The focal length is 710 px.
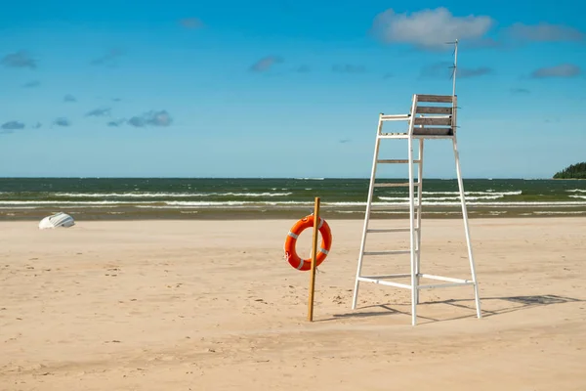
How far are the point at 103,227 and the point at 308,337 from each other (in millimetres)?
15733

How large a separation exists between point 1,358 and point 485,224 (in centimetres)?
2006

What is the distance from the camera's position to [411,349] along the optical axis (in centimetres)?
642

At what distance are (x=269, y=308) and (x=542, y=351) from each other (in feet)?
10.8

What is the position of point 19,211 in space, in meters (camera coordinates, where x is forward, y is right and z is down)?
(32.19, -12.42, 0.73)

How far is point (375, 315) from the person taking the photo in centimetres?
812

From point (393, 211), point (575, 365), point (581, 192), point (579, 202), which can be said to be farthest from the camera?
point (581, 192)

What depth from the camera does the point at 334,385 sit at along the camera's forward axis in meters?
5.30

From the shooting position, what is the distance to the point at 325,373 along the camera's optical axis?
5617 millimetres

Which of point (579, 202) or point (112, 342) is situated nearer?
point (112, 342)

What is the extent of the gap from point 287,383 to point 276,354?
0.88 m

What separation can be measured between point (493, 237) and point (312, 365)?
1348cm

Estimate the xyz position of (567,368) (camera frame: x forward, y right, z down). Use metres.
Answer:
(5.83, 2.26, 1.42)

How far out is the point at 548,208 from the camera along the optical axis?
125ft

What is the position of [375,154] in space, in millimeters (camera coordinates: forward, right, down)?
(7988, 929, -456)

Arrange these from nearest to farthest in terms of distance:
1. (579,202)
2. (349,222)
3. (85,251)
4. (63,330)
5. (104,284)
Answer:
1. (63,330)
2. (104,284)
3. (85,251)
4. (349,222)
5. (579,202)

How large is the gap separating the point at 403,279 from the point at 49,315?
5.76 metres

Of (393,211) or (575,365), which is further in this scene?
(393,211)

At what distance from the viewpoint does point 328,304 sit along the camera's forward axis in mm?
8820

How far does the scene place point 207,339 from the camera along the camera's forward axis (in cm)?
678

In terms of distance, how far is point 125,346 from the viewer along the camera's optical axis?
6.48m

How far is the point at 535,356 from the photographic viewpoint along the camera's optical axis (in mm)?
6191
